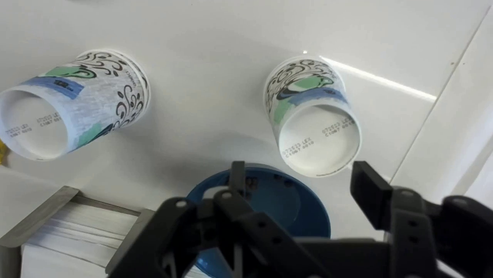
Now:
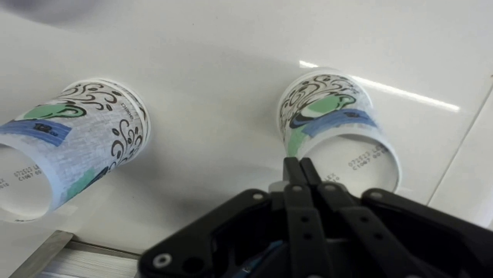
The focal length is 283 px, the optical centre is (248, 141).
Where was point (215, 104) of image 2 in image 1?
[208, 78]
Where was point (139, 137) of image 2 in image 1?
[140, 103]
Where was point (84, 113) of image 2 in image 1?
[94, 76]
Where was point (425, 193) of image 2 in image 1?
[391, 168]
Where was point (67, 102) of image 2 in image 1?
[81, 66]
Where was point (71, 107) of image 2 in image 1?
[84, 69]
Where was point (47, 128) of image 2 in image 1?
[64, 84]
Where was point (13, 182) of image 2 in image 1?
[35, 127]
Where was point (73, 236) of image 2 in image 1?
[78, 192]
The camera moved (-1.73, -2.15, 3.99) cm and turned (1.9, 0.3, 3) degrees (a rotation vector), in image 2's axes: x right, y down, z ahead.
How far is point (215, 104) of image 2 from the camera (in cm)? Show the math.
In image 1: (208, 78)
Lens distortion: small
Without the rotation = (208, 78) rotated by (-1.9, -0.3, -3) degrees = (204, 90)
Disparity in y = 90 − 104 = -14 px
Pixels from centre = 90 − 141 = -51 px
Depth = (focal length × move down − pixels from centre × move ahead) / disparity = (283 × (-2.15) − (-51) × 3.99) / (-14) = (-608.45 − (-203.49)) / (-14) = -404.96 / (-14) = 28.9 cm
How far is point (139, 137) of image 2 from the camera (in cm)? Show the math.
In image 1: (140, 103)
Lens distortion: small
Without the rotation = (140, 103) rotated by (-1.9, -0.3, -3) degrees = (137, 118)
Disparity in y = 118 − 137 = -19 px
Pixels from centre = 118 − 141 = -23 px
Depth = (focal length × move down − pixels from centre × move ahead) / disparity = (283 × (-2.15) − (-23) × 3.99) / (-19) = (-608.45 − (-91.77)) / (-19) = -516.68 / (-19) = 27.2 cm
